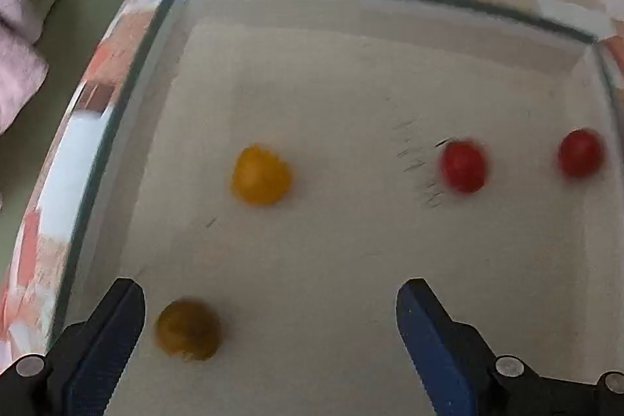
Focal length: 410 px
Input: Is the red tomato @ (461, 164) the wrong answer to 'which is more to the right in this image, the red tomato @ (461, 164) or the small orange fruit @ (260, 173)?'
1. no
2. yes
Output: 1
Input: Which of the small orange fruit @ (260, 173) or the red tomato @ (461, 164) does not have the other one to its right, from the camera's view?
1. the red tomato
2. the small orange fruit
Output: 1
